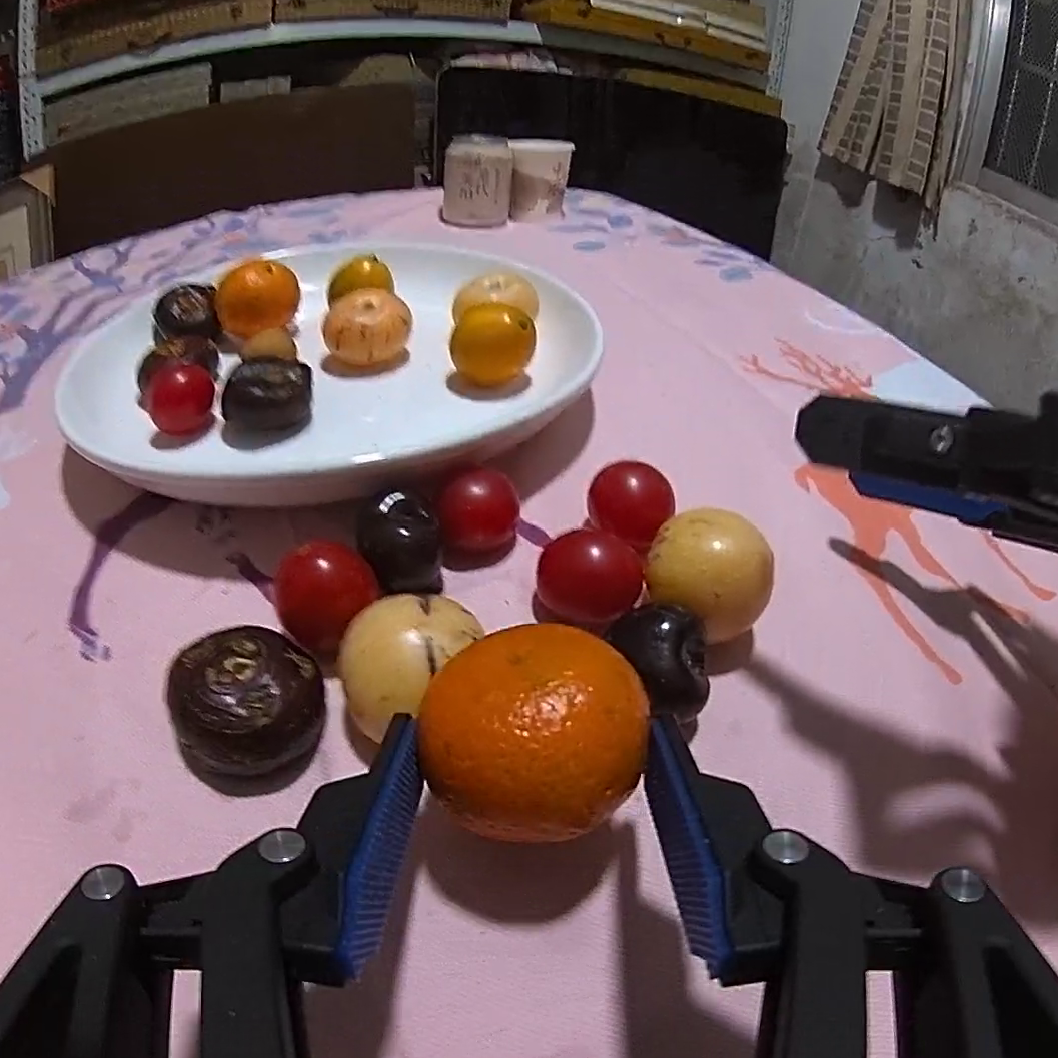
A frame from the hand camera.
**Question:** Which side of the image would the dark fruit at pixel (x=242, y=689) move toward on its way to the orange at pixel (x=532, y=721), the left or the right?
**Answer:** right

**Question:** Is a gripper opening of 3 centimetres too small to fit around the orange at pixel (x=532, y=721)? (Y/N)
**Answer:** Y

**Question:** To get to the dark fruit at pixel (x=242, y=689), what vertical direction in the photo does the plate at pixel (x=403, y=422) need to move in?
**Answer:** down

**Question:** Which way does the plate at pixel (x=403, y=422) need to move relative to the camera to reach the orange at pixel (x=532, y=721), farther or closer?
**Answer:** closer

